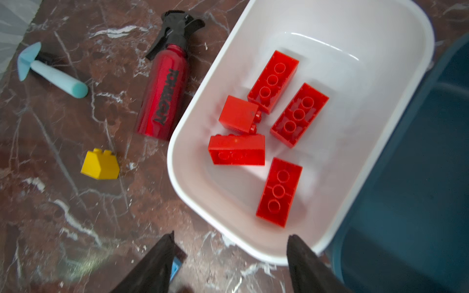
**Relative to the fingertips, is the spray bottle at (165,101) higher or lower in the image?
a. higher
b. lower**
a

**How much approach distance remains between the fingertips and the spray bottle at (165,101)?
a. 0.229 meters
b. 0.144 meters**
b

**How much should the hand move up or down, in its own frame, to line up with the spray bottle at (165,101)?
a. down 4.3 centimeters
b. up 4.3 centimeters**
b

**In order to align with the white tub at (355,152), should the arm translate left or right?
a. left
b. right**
b

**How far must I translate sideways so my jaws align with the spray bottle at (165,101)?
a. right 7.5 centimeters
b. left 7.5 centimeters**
b

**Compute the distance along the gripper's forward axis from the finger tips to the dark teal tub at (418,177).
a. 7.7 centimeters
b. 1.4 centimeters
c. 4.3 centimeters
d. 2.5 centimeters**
a

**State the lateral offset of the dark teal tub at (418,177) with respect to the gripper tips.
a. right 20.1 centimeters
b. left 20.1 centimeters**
a

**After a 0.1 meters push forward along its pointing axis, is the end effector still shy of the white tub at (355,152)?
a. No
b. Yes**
a

